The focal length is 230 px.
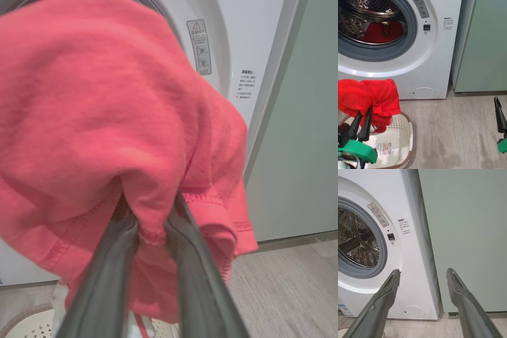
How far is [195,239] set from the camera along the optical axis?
0.075 m

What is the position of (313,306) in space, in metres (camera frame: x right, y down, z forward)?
(0.371, 0.355, 0.602)

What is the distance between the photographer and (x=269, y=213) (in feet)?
1.980

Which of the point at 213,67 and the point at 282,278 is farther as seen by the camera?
the point at 282,278

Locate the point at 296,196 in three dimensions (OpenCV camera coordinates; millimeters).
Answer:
(321, 69, 593)

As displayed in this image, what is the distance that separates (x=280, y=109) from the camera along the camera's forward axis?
435mm

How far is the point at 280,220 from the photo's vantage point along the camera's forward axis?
63.5cm

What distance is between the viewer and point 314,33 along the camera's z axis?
37.1 centimetres

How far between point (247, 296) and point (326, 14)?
0.633 m

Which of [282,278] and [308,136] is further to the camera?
[282,278]

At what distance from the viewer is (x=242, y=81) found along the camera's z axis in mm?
379

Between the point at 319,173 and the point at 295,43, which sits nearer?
the point at 295,43

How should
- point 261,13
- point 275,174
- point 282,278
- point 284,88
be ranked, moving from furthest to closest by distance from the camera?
point 282,278, point 275,174, point 284,88, point 261,13

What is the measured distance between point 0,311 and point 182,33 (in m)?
0.708

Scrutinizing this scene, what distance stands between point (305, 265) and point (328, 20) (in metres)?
0.659

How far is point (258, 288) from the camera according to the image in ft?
2.068

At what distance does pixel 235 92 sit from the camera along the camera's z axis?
386 millimetres

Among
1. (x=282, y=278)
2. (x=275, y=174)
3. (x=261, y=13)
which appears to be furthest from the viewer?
(x=282, y=278)

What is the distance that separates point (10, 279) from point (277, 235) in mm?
704

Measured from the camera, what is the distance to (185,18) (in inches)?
12.75

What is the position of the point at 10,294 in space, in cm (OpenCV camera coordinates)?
(-39.6, 31.4, 55.3)

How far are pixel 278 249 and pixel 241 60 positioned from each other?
2.077ft

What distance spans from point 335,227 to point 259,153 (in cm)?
46.9
